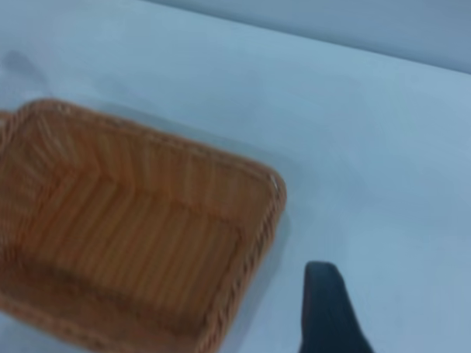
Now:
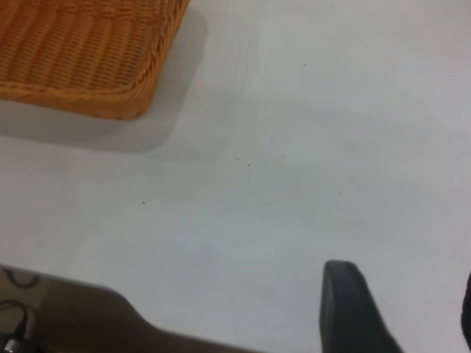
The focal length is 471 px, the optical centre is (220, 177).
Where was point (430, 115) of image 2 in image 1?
out of view
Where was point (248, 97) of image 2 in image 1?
hidden
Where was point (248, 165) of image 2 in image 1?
out of view
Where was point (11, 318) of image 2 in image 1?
out of view
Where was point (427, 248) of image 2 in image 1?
out of view
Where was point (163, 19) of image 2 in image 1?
[242, 221]
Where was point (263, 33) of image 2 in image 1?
[354, 248]
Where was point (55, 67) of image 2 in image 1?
[122, 264]
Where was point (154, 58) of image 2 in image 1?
[221, 322]
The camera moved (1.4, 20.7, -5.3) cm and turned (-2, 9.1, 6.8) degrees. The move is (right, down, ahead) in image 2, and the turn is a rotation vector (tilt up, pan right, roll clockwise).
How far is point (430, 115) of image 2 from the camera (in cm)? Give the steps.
Same point in image 1: out of view, so can't triangulate
Depth: about 48.7 cm
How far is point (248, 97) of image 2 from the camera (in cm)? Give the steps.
Same point in image 1: hidden, so can't triangulate
Depth: about 50.5 cm
